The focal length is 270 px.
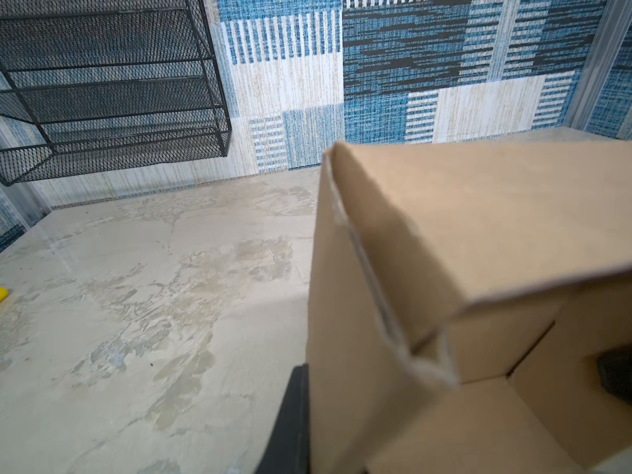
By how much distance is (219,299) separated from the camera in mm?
278

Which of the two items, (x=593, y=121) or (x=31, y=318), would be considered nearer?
(x=31, y=318)

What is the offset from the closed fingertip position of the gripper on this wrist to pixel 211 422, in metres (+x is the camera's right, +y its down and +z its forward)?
(-0.072, 0.073, 0.091)

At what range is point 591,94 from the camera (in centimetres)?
58.8

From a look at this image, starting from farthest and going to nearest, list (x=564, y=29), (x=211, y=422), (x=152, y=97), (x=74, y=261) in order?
(x=564, y=29) > (x=152, y=97) > (x=74, y=261) > (x=211, y=422)

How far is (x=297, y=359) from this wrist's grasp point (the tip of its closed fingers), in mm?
131

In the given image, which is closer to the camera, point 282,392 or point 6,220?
point 282,392

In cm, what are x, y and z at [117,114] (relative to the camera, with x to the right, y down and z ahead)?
(-35.2, -20.3, 46.0)

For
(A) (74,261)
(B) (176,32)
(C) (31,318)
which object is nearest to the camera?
(C) (31,318)

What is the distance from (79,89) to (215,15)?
0.256 m

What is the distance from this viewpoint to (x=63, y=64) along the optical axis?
0.414 meters

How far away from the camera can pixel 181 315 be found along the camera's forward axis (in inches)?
10.47

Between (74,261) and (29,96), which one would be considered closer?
(74,261)

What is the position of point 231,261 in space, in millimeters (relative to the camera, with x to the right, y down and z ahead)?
(-104, 28, 325)

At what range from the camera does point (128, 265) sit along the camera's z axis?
1.106 ft

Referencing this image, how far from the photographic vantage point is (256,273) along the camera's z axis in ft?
0.996

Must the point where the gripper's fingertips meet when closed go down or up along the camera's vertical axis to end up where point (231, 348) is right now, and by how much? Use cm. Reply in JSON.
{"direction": "down", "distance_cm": 4.2}

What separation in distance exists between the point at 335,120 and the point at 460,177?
20.62 inches

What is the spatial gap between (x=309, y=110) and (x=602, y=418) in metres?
0.533

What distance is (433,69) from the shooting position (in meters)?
0.532

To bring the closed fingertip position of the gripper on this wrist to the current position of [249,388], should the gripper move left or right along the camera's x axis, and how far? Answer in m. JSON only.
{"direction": "left", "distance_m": 0.049}

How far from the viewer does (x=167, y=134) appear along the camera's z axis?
482 millimetres

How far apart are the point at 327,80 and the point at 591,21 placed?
22.02 inches

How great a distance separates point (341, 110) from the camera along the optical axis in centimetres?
54.2

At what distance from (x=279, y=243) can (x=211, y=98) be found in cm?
29.5

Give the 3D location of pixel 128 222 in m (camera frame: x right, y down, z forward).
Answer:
(-0.307, -0.023, 0.429)

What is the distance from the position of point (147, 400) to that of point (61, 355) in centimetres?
11.2
